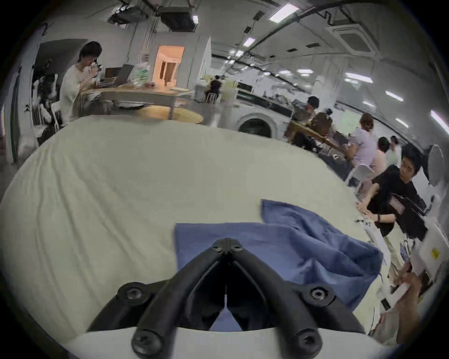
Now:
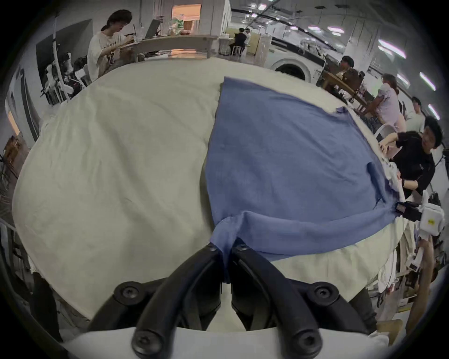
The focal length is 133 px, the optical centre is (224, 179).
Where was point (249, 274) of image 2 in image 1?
on the gripper
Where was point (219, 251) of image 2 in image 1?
on the gripper
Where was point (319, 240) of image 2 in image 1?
out of view
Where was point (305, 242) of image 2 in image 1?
out of view
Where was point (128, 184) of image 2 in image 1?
out of view
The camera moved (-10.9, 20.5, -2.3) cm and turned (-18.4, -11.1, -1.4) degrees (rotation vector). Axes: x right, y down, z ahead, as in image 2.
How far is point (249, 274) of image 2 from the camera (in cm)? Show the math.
Same point in image 1: it moves with the camera, so can't triangulate
Estimated depth ≈ 6.3 cm
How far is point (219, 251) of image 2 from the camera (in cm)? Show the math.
Same point in image 1: it moves with the camera, so can't triangulate
Estimated depth ≈ 8.6 cm
